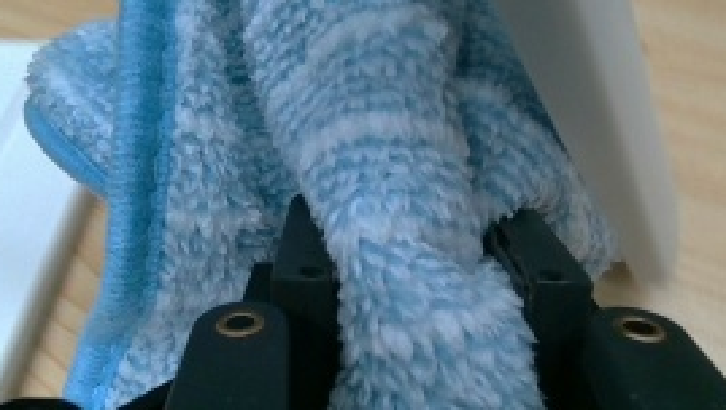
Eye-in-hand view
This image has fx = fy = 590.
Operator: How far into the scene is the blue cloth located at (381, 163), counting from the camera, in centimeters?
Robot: Close to 8.4 cm.
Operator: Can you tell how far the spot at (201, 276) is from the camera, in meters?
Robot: About 0.109 m.
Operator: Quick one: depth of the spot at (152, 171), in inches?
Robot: The spot at (152, 171) sits about 4.8 in away.
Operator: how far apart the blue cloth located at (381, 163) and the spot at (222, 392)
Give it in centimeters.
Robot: Approximately 3.9 cm.
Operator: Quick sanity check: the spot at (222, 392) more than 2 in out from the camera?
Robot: yes
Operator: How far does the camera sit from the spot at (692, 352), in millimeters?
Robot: The depth is 69 mm.
